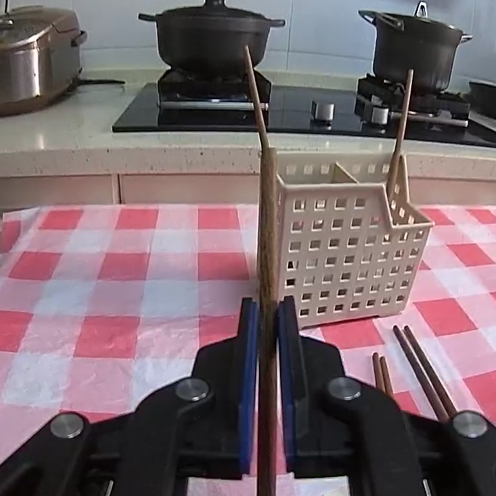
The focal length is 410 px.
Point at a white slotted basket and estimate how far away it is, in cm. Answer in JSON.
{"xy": [352, 257], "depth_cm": 34.4}
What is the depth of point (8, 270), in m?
0.404
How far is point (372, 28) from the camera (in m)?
1.084
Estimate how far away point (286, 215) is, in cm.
30.6
